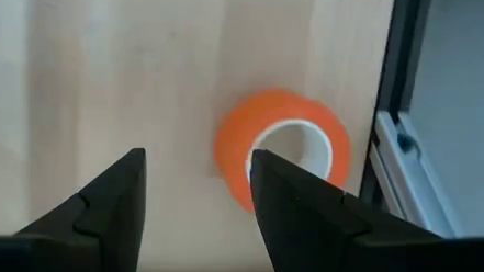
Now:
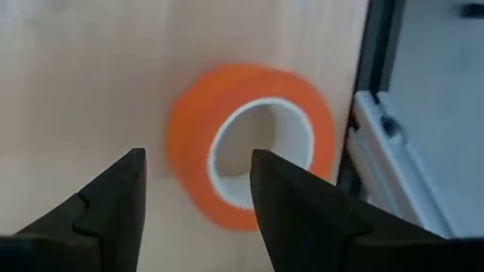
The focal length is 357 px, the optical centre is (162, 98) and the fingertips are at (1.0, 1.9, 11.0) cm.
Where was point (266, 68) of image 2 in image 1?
[295, 96]
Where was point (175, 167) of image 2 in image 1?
[220, 169]
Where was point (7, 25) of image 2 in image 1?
[101, 65]
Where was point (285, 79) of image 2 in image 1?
[311, 106]
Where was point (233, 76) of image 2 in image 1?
[268, 101]
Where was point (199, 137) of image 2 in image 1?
[240, 147]
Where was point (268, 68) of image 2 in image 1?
[297, 97]
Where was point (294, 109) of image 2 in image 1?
[318, 129]
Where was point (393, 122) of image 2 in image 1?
[409, 139]
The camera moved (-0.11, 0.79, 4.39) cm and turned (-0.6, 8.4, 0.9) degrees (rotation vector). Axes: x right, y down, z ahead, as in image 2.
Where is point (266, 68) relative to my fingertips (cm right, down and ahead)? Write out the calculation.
Match in image 1: (295, 96)
Lens distortion: small
Corrected for the turn = (295, 96) rotated by (0.6, -8.4, -0.9) degrees = (238, 91)
Parallax in x = 238 - 266 = -28 px
Pixels from centre = 238 - 162 = 76 px
Depth = (focal length · move right - pixels from centre · move ahead) / parallax = (357 · (-0.11) - 76 · 4.39) / (-28) = (-39.27 - 333.64) / (-28) = -372.91 / (-28) = 13.3 cm
Right of the camera = (x - centre x) · depth / focal length = (266 - 162) · 13.3 / 357 = 3.9 cm
Down from the camera = (y - centre y) · depth / focal length = (68 - 98) · 13.3 / 357 = -1.1 cm
From the fingertips = (right, down, depth) - fingertips = (3.9, -1.1, 13.3) - (1.0, 1.9, 11.0) = (2.9, -3.0, 2.3) cm
Between the fingers? no
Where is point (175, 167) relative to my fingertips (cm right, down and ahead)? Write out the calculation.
Match in image 1: (220, 169)
Lens distortion: small
Corrected for the turn = (220, 169) rotated by (0.6, -8.4, -0.9) degrees = (168, 164)
Parallax in x = 168 - 175 = -7 px, too small to triangulate
Depth by eye ≈ 13.8 cm
Right of the camera = (x - centre x) · depth / focal length = (175 - 162) · 13.8 / 357 = 0.5 cm
Down from the camera = (y - centre y) · depth / focal length = (167 - 98) · 13.8 / 357 = 2.7 cm
From the fingertips = (right, down, depth) - fingertips = (0.5, 2.7, 13.8) - (1.0, 1.9, 11.0) = (-0.5, 0.8, 2.8) cm
Between the fingers? no
